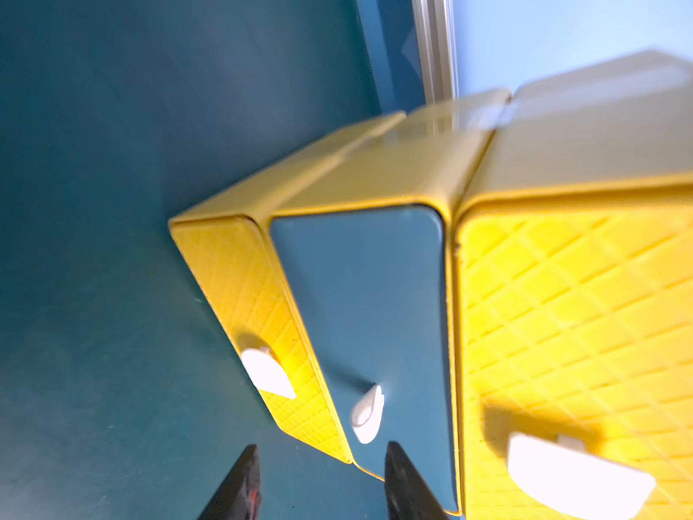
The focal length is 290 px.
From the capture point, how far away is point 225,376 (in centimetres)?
19.1

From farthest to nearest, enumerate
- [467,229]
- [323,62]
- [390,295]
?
[323,62]
[390,295]
[467,229]

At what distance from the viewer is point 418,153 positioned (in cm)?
13.1

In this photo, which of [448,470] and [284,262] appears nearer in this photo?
[284,262]

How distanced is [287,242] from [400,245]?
47 millimetres

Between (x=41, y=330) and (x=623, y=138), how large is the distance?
214 mm

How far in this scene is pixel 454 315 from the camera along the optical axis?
10.0cm

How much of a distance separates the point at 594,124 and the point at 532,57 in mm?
306

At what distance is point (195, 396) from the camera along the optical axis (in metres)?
0.172

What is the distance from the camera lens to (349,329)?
0.128 m

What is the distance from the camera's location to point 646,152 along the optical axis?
0.255 feet

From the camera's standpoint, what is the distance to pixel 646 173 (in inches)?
2.69

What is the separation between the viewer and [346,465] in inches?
13.81

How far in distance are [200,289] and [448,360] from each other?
14.5cm

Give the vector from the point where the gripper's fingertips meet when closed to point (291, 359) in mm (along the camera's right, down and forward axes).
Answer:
(-24, -2, 69)

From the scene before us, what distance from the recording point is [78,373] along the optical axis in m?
0.121

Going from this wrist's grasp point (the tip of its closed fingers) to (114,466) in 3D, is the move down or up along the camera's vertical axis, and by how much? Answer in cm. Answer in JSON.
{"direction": "down", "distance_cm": 4.4}

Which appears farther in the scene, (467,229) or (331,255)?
(331,255)

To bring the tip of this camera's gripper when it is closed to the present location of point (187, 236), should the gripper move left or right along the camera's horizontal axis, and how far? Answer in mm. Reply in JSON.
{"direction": "left", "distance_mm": 75}

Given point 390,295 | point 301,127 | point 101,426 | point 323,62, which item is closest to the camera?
point 390,295

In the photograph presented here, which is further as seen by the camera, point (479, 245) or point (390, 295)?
point (390, 295)

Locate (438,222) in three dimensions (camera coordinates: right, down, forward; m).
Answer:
(0.026, -0.010, 0.087)

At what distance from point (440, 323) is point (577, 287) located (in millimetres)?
39

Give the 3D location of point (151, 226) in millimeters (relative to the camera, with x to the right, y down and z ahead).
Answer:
(-104, -17, 148)

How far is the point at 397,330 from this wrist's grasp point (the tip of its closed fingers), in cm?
4.6

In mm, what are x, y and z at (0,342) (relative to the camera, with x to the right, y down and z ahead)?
(-135, 30, 100)

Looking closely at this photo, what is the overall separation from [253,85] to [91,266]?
0.150m
